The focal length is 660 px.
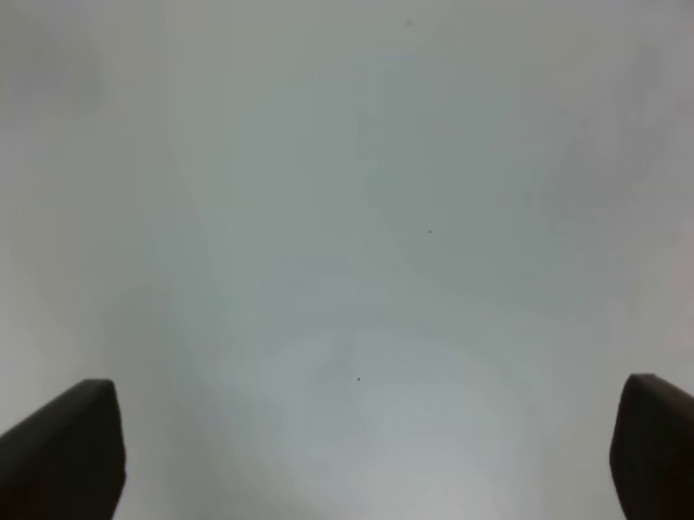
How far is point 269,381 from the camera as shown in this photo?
1.064 feet

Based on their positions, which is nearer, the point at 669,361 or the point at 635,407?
the point at 635,407

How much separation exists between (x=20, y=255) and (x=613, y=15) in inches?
11.07

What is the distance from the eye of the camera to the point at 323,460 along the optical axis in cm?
33.9

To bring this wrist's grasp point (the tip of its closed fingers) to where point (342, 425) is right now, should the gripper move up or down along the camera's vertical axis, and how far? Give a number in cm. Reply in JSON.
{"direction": "down", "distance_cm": 5.2}

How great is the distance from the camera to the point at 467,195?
0.998 feet

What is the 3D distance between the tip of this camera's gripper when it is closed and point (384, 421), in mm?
218

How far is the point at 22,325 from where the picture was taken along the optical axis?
307 millimetres

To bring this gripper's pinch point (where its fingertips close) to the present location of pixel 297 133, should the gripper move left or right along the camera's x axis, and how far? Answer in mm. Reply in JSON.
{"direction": "left", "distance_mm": 28}

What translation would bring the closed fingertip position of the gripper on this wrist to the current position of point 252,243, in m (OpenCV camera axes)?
(-0.050, -0.039, 0.180)

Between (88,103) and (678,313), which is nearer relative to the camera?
(88,103)

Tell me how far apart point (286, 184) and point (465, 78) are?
0.301 feet

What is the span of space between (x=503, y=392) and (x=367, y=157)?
139 millimetres

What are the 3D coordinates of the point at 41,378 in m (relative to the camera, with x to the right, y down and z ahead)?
(-0.147, 0.055, 0.315)

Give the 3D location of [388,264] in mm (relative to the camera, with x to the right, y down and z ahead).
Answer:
(17, 1, 311)

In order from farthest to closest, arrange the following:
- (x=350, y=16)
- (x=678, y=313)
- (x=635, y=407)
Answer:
(x=678, y=313)
(x=350, y=16)
(x=635, y=407)

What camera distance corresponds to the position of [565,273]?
1.046ft

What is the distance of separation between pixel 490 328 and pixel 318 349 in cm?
8.5

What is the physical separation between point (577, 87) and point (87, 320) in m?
0.247

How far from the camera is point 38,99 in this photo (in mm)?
280

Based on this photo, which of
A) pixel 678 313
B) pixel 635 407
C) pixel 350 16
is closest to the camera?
pixel 635 407

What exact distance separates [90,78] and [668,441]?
260 millimetres

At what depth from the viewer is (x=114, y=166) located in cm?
28.9

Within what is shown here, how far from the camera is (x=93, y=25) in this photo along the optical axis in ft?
0.897

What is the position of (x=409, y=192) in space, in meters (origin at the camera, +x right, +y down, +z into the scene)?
(0.026, -0.033, 0.302)

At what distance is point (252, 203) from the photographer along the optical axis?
0.978 ft
